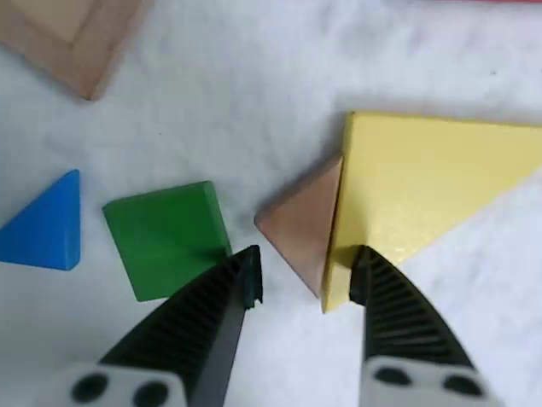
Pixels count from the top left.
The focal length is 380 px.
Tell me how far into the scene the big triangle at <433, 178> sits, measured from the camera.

That's 4.5 inches.

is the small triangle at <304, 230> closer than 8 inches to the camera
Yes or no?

yes

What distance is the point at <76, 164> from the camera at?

Close to 4.8 inches.

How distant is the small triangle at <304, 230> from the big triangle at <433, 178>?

My estimate is 1.7 inches.

